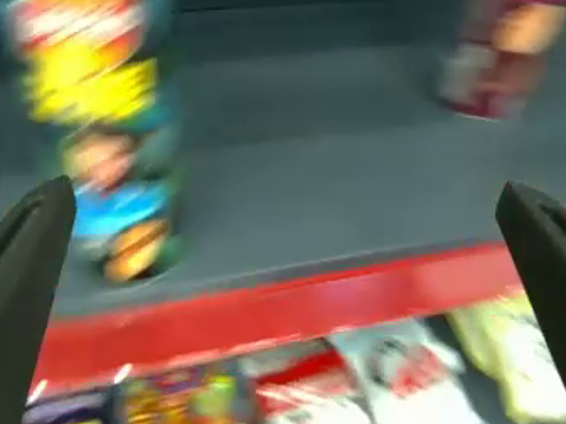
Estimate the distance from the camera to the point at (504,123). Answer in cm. 48.4 centimetres.
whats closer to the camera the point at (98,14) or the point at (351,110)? The point at (98,14).
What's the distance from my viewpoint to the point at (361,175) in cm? 41.4 centimetres.
